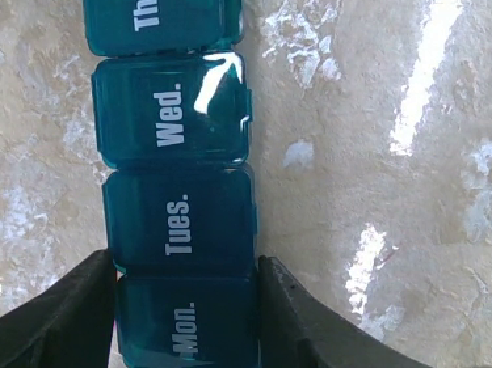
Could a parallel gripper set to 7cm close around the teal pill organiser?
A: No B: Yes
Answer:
B
